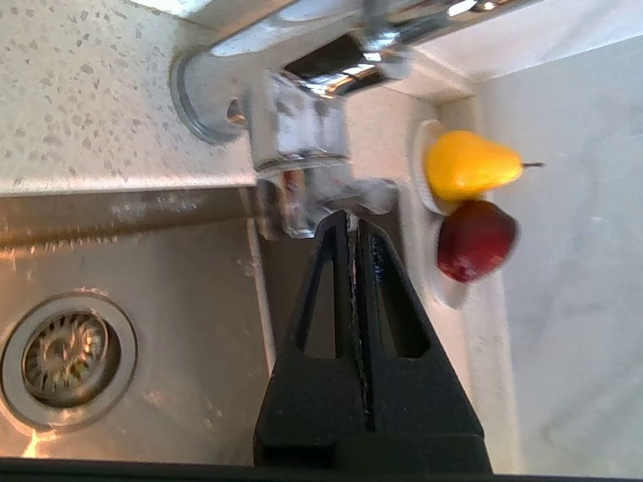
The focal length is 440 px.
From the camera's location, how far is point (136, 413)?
1.341 ft

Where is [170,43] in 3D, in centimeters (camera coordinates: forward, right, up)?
(22.1, -7.8, 10.2)

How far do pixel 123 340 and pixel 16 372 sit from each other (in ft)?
0.30

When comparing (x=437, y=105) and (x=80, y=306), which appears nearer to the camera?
(x=80, y=306)

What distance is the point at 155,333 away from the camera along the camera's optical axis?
43.7 cm

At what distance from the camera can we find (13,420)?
0.33m

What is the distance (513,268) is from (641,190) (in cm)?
15.1

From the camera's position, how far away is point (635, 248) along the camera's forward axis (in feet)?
1.51

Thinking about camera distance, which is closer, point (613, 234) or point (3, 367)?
point (3, 367)

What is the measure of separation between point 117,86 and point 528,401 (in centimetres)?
55.8

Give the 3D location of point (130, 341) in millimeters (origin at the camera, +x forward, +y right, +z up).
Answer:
(414, -187, -99)

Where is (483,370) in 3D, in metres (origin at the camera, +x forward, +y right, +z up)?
(0.550, 0.204, -0.163)

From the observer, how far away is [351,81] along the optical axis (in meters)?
0.22

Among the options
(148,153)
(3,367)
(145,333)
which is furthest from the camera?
(145,333)

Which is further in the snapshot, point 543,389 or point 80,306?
point 543,389

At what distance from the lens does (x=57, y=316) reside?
14.21 inches

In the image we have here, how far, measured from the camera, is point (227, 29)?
0.800ft

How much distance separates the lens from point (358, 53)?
0.683 ft

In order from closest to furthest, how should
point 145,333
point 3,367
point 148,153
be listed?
point 148,153 → point 3,367 → point 145,333

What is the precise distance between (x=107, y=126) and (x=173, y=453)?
374 mm

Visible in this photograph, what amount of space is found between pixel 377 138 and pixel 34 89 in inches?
11.64

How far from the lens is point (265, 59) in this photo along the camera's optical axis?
0.22 meters
